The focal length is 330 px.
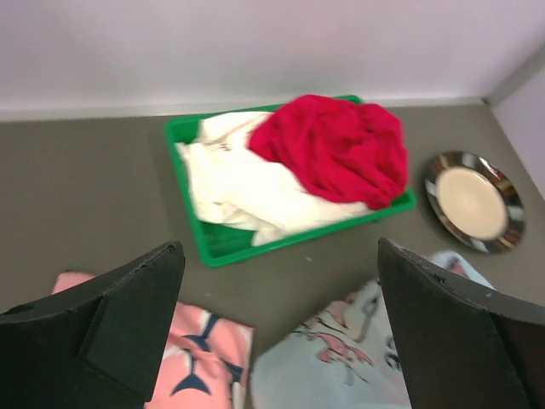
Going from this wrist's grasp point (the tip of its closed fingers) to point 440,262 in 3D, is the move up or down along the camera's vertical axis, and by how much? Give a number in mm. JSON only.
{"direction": "down", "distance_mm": 50}

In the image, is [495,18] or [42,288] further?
[495,18]

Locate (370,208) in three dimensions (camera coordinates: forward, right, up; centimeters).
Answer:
(56.8, 15.9, -0.6)

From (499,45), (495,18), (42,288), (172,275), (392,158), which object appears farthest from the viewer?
(499,45)

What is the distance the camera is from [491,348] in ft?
0.220

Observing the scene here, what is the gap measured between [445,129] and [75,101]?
2.464 ft

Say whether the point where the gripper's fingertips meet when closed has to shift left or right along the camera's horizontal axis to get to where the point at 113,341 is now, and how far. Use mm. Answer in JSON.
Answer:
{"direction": "left", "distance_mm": 45}

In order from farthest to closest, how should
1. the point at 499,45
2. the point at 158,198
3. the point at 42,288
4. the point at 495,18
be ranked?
the point at 499,45 > the point at 495,18 > the point at 158,198 > the point at 42,288

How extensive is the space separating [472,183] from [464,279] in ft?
2.263

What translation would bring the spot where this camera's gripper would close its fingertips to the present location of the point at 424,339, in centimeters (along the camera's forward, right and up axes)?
(-5.1, 4.3, -2.1)

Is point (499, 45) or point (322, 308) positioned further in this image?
point (499, 45)

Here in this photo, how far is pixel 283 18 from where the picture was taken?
0.506 m

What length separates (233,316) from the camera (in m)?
0.477

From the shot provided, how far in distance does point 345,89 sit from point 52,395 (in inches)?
28.03

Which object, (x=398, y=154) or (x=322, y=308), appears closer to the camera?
(x=322, y=308)

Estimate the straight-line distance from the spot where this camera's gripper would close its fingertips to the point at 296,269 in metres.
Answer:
0.390

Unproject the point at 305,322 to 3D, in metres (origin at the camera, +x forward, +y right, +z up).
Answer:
(0.496, 0.042, -0.175)

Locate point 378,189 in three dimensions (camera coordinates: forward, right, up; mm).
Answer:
(547, 167, 25)

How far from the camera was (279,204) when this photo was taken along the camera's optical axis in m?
0.536

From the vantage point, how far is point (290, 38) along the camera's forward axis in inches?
21.44

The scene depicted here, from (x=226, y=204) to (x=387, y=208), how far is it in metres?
0.262

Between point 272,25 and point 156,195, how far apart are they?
0.321 m

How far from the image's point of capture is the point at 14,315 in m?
0.065

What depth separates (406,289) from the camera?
0.368ft

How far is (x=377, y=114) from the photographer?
1.965 feet

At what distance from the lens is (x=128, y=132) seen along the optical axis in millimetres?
562

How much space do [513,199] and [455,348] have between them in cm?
74.6
